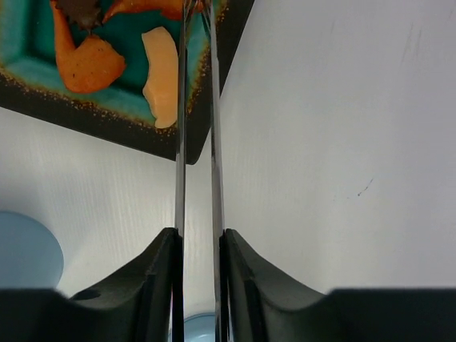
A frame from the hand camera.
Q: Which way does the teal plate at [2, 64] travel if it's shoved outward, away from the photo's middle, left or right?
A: Left.
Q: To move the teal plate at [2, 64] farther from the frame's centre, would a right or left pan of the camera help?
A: Right.
